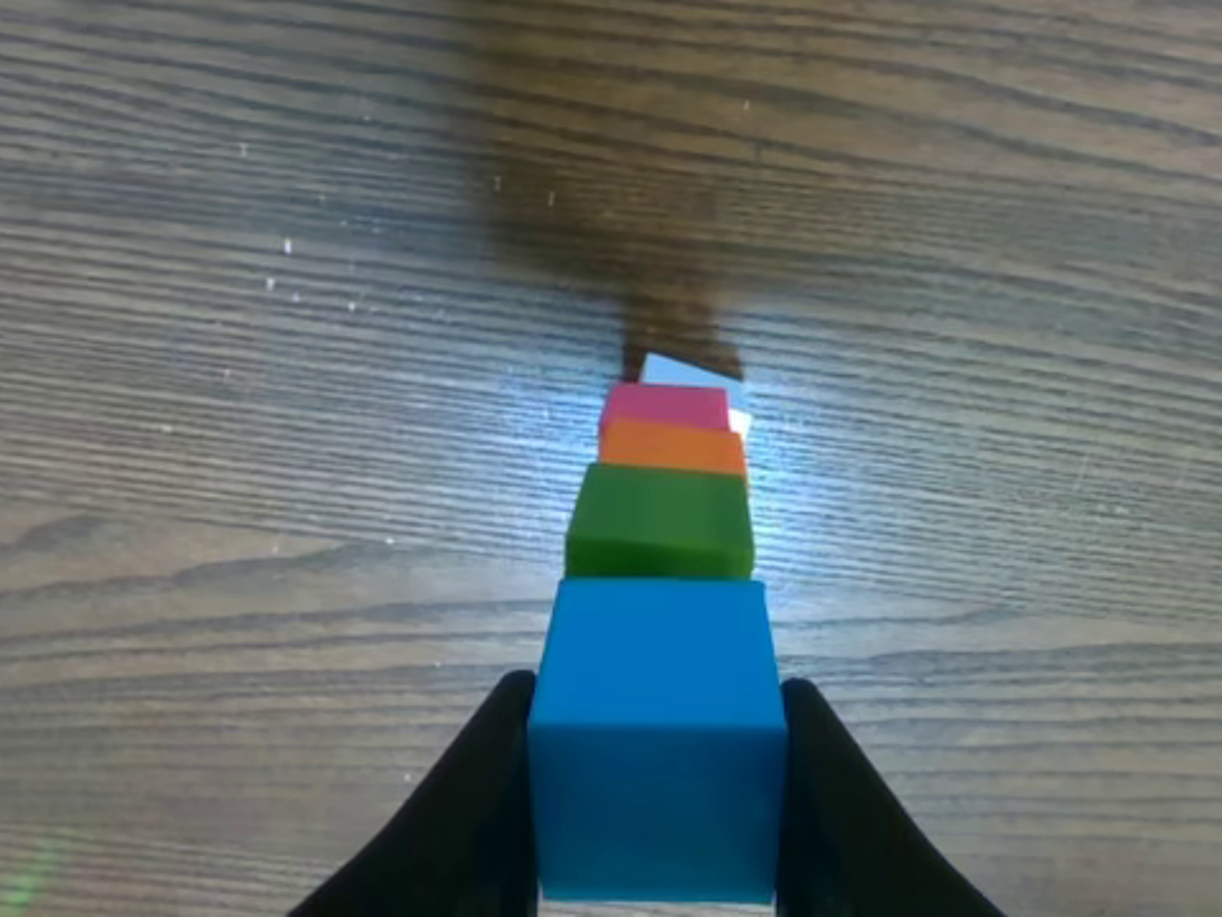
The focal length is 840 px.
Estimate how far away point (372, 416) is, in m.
0.217
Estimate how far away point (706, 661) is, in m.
0.090
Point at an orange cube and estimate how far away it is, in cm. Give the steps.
Location: (642, 444)
Edges: (603, 440), (742, 451)
Span in the image = √((742 − 603)² + (451 − 440)²) = 139 px
Real span ≈ 2.4 cm
Distance from the camera = focal length × real span / span in the image = 840 × 2.4 / 139 = 14.5 cm
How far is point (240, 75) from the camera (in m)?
0.188
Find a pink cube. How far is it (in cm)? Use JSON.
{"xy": [683, 406], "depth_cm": 16.9}
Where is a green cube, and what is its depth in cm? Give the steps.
Location: (660, 520)
Edges: (574, 520), (749, 520)
Span in the image = 749 − 574 = 175 px
Real span ≈ 2.6 cm
Distance from the camera = focal length × real span / span in the image = 840 × 2.6 / 175 = 12.5 cm
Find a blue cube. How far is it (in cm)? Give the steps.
Location: (660, 722)
Edges: (530, 739), (785, 739)
Span in the image = 785 − 530 = 255 px
Real span ≈ 2.5 cm
Distance from the camera = focal length × real span / span in the image = 840 × 2.5 / 255 = 8.2 cm
